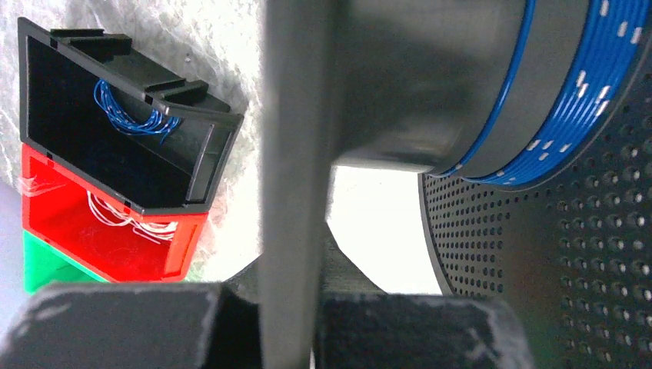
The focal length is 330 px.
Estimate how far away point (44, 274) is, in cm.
43.3
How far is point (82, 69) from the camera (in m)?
0.320
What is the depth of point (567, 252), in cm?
8.2
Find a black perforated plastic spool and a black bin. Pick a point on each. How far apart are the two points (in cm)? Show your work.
Black perforated plastic spool: pixel (544, 247), depth ≈ 8.9 cm
Black bin: pixel (157, 174), depth ≈ 35.4 cm
Offset in the image plane ≈ 24.2 cm
Depth offset = 35.4 - 8.9 = 26.5 cm
Straight-line distance = √(offset in the image plane² + depth offset²) = √(24.2² + 26.5²) = 35.9 cm
